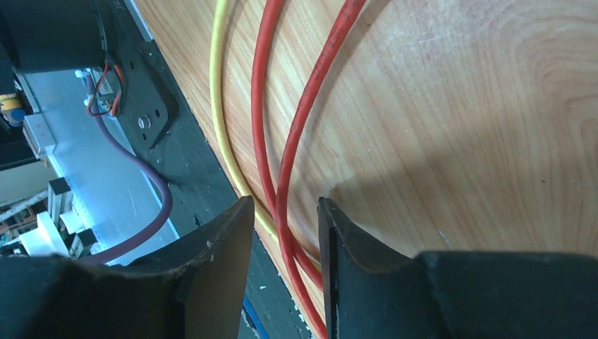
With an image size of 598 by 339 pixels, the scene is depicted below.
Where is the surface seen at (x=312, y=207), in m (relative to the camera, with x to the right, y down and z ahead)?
(0.008, 0.021, 0.159)

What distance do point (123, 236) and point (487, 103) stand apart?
47.7 centimetres

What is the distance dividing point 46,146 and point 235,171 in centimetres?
51.6

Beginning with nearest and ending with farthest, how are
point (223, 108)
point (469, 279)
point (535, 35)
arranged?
1. point (469, 279)
2. point (535, 35)
3. point (223, 108)

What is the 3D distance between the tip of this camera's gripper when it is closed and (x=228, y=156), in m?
0.055

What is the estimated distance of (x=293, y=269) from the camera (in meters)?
0.168

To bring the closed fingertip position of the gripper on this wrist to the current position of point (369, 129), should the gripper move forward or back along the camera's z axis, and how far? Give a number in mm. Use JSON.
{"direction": "back", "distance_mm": 27}

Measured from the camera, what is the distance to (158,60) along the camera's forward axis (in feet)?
0.681

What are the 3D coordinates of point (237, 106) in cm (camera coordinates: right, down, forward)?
(-3.3, -3.5, 17.0)

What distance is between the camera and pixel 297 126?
0.440 feet

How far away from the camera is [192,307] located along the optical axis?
0.211ft

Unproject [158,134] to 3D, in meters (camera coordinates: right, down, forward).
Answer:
(-0.106, -0.025, 0.231)

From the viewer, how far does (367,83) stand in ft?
0.380

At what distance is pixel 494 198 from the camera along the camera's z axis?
10.0 centimetres

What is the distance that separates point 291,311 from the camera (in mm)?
208

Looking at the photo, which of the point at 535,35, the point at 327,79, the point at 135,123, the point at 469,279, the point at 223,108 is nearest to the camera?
the point at 469,279

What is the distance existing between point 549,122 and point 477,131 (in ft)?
0.059

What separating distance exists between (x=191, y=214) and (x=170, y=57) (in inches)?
4.89

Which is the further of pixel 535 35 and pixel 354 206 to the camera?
pixel 354 206

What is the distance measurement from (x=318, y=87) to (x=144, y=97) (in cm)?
15.8

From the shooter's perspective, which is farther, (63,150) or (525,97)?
(63,150)

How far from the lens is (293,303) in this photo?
0.665ft

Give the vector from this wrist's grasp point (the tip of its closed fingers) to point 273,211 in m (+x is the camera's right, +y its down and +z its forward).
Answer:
(-0.006, 0.006, 0.021)

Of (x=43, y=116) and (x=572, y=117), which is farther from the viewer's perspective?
(x=43, y=116)

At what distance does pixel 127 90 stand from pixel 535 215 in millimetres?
266

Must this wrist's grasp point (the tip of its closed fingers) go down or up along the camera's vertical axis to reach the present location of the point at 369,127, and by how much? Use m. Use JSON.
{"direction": "up", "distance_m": 0.034}

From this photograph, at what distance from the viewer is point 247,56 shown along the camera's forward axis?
0.152m
